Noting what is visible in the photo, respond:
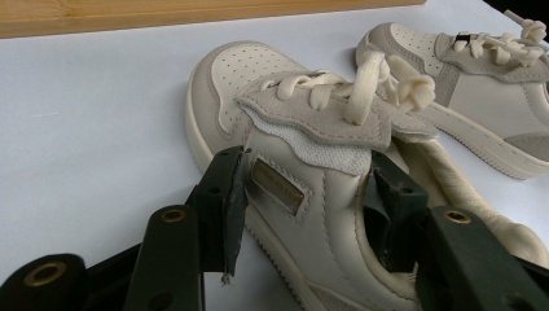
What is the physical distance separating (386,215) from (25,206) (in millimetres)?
133

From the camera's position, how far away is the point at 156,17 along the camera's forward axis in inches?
7.39

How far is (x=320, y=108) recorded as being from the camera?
0.092 meters

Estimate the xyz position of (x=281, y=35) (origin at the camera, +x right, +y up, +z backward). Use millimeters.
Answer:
(6, 98, -228)

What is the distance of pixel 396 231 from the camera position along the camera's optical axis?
0.071m

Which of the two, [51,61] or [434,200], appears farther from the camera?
[51,61]

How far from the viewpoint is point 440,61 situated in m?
0.206

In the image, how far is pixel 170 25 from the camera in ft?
0.643

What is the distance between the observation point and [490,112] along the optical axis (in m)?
0.195

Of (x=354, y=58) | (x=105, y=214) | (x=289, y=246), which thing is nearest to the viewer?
(x=289, y=246)

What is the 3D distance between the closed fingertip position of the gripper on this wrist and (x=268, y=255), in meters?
0.038

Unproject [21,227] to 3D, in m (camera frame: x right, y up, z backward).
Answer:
(-0.096, -0.027, -0.106)

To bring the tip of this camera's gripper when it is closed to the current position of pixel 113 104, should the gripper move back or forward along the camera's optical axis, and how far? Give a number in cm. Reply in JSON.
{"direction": "forward", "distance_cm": 3.4}

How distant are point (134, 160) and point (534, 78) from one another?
249mm

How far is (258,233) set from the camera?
0.108 meters

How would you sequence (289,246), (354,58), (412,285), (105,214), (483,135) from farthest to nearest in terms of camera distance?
1. (354,58)
2. (483,135)
3. (105,214)
4. (289,246)
5. (412,285)

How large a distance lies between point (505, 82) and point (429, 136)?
15.3 cm

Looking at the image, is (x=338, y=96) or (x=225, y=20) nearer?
(x=338, y=96)

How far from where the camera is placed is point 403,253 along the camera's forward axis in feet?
0.239

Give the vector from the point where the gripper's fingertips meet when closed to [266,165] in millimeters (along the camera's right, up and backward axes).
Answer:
(-12, 4, 21)

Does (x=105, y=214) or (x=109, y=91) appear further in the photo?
(x=109, y=91)

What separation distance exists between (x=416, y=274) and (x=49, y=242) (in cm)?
12.7

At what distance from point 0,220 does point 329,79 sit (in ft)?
0.440

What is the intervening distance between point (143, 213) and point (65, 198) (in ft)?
0.102

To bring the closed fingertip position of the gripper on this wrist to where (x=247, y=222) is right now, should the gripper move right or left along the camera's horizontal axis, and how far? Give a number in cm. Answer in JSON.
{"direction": "left", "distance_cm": 2.0}

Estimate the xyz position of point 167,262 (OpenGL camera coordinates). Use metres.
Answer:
(-0.020, -0.020, -0.053)

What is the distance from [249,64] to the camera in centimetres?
13.5
